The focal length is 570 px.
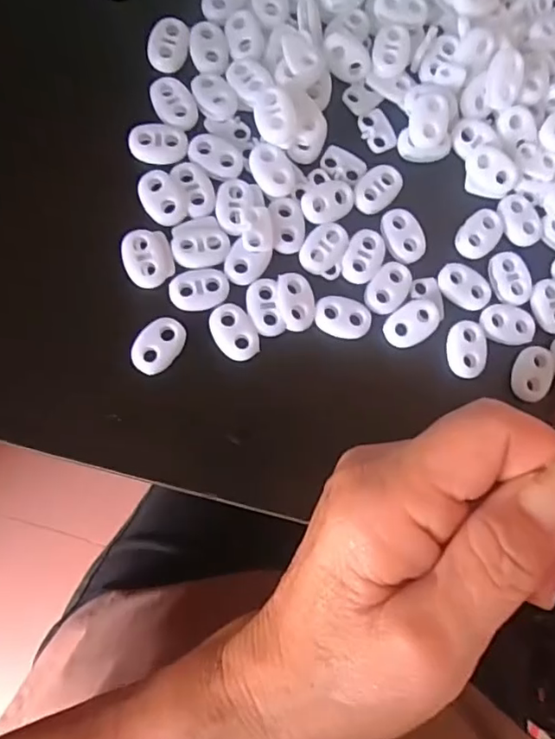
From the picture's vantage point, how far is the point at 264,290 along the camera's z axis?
0.721 feet

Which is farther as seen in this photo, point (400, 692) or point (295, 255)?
point (295, 255)

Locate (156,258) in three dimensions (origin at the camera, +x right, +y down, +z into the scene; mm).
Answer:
(-46, -42, 214)

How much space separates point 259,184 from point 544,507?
15.4cm

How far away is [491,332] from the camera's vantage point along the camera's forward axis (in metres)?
0.227

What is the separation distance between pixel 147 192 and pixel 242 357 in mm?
74

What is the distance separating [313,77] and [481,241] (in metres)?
0.095

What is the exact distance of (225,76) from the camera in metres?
0.228

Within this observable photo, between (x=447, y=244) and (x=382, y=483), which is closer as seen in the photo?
(x=382, y=483)

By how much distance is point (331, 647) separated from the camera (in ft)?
0.483

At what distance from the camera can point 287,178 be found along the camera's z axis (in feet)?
0.735

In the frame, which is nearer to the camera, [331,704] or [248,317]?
[331,704]

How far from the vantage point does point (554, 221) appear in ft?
0.771

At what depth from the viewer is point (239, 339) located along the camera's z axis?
0.709 ft

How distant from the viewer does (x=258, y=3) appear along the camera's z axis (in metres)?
0.234

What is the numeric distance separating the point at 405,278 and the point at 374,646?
0.138m

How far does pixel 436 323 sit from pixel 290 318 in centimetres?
5.8

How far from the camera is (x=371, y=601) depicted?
142mm

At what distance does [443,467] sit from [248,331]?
98 millimetres

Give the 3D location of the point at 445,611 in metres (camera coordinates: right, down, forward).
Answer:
(0.041, 0.059, 0.137)

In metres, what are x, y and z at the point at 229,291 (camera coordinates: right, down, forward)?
(-0.019, -0.030, 0.219)
